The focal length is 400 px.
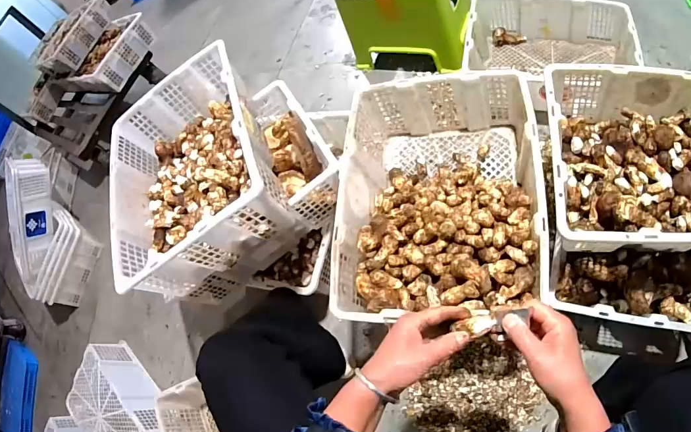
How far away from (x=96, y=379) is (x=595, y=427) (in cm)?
142.3

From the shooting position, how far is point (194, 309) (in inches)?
47.66

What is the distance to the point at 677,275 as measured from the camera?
1.932 ft

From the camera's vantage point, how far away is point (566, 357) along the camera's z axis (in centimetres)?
34.2

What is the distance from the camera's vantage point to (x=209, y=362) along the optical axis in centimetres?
49.5

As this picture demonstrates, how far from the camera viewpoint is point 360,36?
1199 millimetres

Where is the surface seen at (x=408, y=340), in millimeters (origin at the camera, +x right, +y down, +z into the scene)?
(66, 131, 407)

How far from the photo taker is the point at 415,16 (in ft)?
3.432

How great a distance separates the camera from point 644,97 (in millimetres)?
641

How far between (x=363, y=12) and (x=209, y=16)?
1.403 m

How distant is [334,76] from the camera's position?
4.597 ft

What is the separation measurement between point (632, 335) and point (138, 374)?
1484 millimetres

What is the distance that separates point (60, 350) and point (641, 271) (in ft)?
7.466

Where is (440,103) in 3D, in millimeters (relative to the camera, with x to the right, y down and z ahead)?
(203, -245, 832)

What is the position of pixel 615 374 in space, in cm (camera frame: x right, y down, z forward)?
(53.7, 31.2, 62.7)

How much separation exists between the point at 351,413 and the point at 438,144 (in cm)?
66.9

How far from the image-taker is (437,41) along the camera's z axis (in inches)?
42.79

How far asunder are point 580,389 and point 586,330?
0.526 metres
